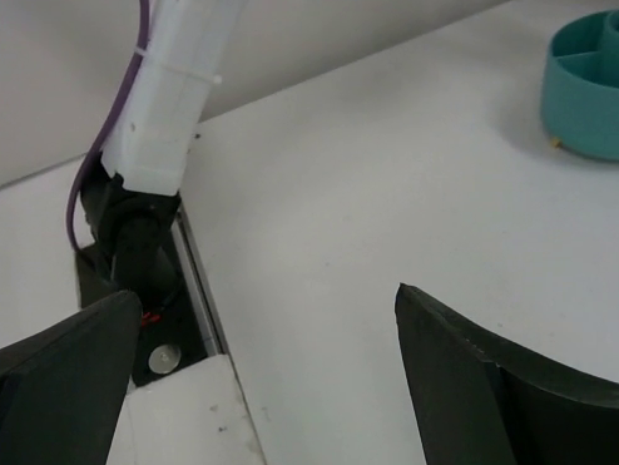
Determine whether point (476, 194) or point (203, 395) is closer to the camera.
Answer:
Point (203, 395).
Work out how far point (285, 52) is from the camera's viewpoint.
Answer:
0.714 m.
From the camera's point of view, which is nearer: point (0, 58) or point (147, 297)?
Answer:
Point (147, 297).
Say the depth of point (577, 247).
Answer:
0.448 m.
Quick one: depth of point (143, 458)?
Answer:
0.384 m.
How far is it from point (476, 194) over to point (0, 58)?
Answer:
0.581 m.
